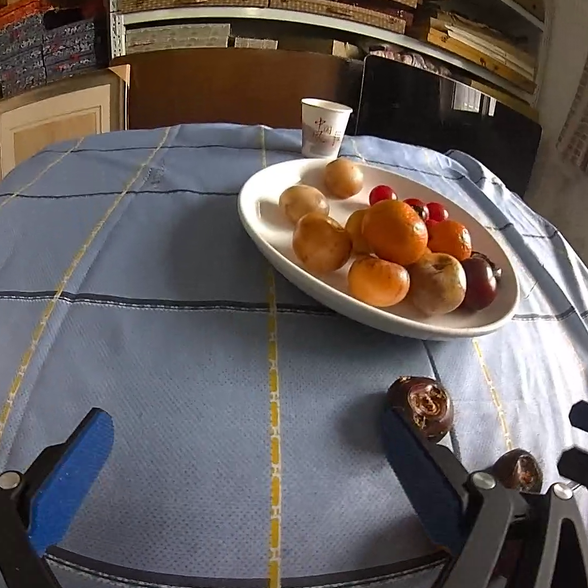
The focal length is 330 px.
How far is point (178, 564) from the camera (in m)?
0.113
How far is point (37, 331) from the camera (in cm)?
19.4
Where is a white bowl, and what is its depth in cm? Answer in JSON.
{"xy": [270, 179], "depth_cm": 28.9}
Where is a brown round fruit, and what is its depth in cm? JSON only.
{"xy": [320, 242], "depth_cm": 20.9}
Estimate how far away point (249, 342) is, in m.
0.198
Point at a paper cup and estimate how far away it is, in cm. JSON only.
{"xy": [323, 119], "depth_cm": 37.1}
